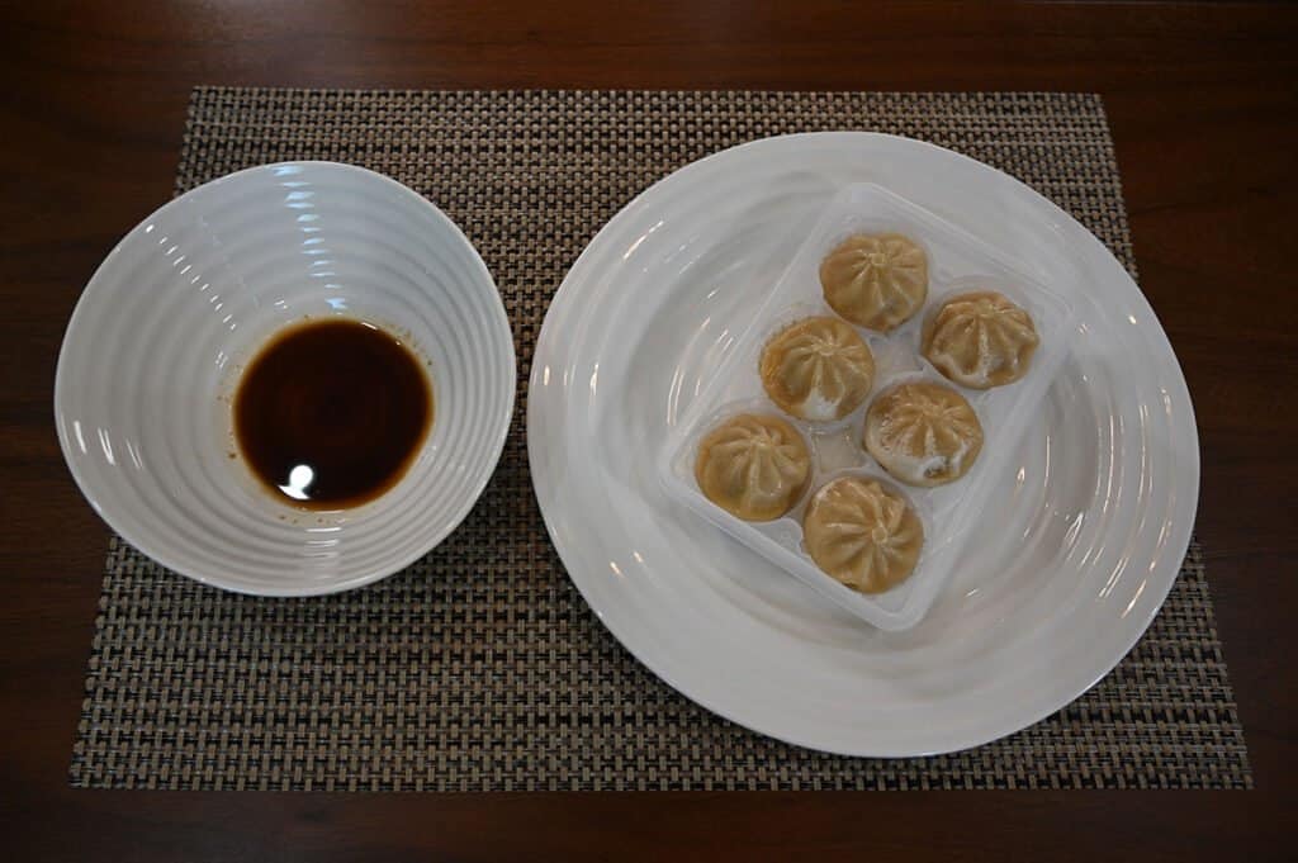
> Need the woven placemat near x=498, y=579's length. (in inches) Roughly is fine.
17 inches
> Please report the distance between the lens and the steamed dumpling near x=862, y=534. (in inches) Roughly is fine.
17 inches
> How far are the white ceramic bowl near x=222, y=318 and the steamed dumpling near x=862, y=534 from each other in inches? Roughly is fine.
11 inches
> Verify: width of the white ceramic bowl > 4 inches?
yes
> Could you tell me whether the steamed dumpling near x=862, y=534 would fit into a gap 4 inches wide?
yes
> how wide the large white plate near x=752, y=610 is in inches? Roughly is fine.
11 inches
